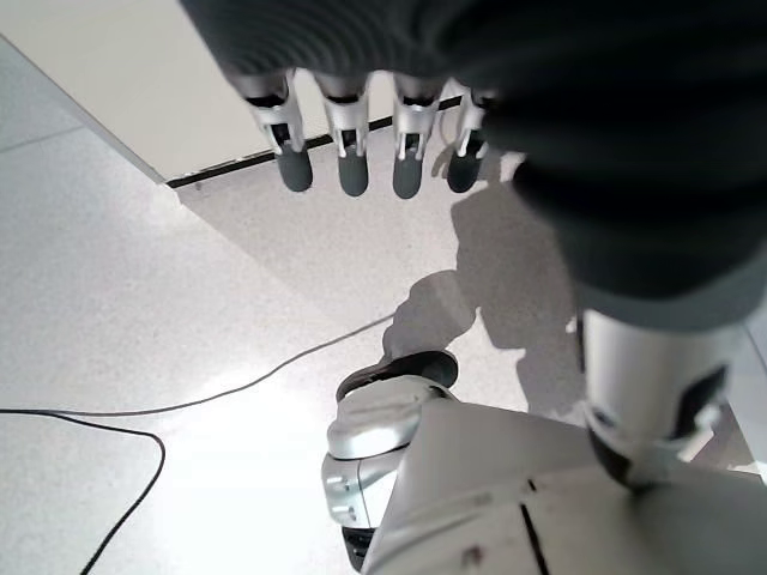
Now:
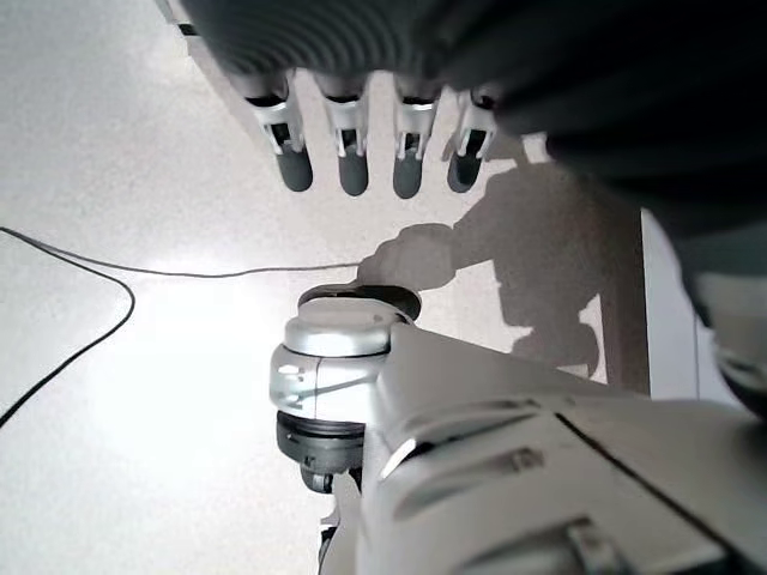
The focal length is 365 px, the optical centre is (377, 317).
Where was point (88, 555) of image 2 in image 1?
out of view
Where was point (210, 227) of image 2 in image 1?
[236, 349]
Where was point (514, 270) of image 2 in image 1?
[534, 298]
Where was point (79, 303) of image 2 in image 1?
[130, 463]
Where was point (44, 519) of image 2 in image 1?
out of view
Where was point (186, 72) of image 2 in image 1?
[183, 219]
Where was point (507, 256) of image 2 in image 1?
[520, 285]
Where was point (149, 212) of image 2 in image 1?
[177, 354]
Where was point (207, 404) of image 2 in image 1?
[275, 530]
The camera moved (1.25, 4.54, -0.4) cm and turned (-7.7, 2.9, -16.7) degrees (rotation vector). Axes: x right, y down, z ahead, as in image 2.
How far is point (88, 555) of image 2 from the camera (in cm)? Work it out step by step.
Match in image 1: out of view, so can't triangulate
Estimated depth ≈ 54.9 cm
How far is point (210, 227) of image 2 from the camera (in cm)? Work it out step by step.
Match in image 1: (236, 349)
Lens distortion: small
With the camera's turn undone = (236, 349) rotated by (7.7, -2.9, 16.7) degrees = (218, 255)
Disparity in y = 255 - 227 = 28 px
Pixels from centre = 255 - 317 = -62 px
Depth = (focal length * move down - pixels from centre * move ahead) / disparity = (365 * 4.54 - (-62) * (-0.4)) / 28 = (1657.1 - 24.8) / 28 = 1632.3 / 28 = 58.3 cm
